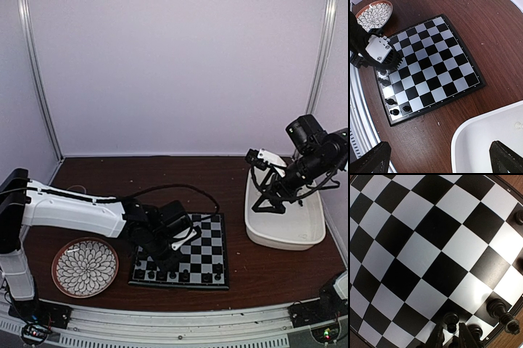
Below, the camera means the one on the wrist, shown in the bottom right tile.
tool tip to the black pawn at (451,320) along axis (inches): 0.5
